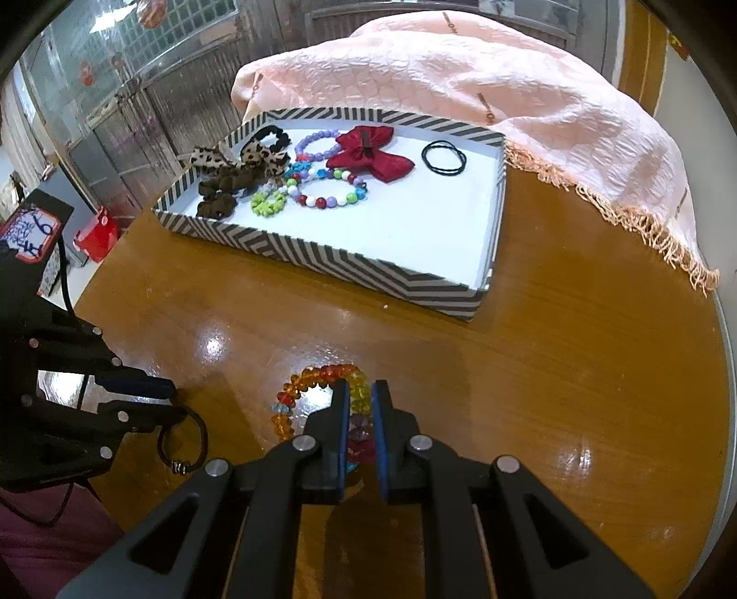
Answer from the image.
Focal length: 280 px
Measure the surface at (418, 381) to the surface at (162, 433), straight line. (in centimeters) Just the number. 17.9
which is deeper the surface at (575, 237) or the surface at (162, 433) surface at (575, 237)
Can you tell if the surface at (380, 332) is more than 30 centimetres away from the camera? nope
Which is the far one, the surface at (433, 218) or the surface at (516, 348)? surface at (433, 218)
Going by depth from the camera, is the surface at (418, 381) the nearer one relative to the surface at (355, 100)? yep
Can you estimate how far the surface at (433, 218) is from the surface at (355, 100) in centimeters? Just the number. 27.5
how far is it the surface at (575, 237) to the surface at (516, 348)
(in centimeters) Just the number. 14.6
